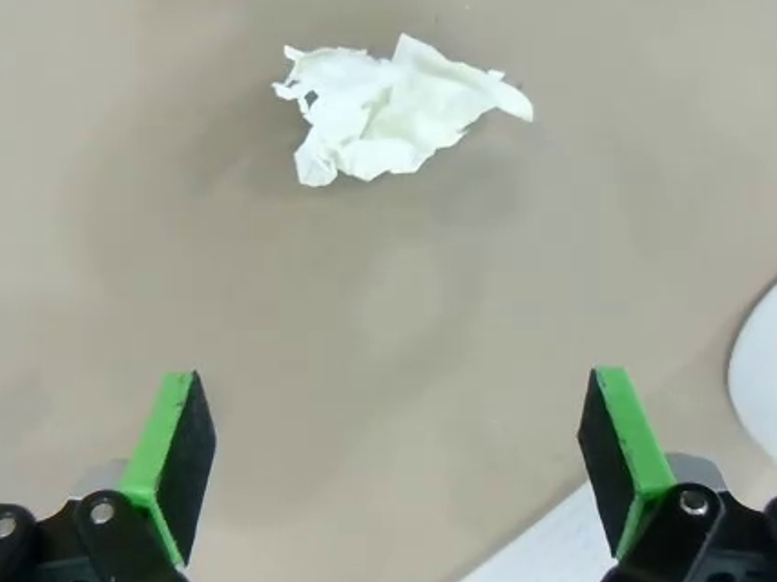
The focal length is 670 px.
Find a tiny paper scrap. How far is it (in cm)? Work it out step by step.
Position in the image: (378, 114)
Endpoints: (397, 45), (412, 172)
Apparent size = sqrt((412 - 397)^2 + (172 - 45)^2) = 128 px
True size: about 4.7 cm
Distance from the camera = focal length * true size / apparent size = 670 * 4.7 / 128 = 24.6 cm
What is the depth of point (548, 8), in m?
0.25
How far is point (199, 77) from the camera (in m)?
0.23
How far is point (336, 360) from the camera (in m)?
0.28
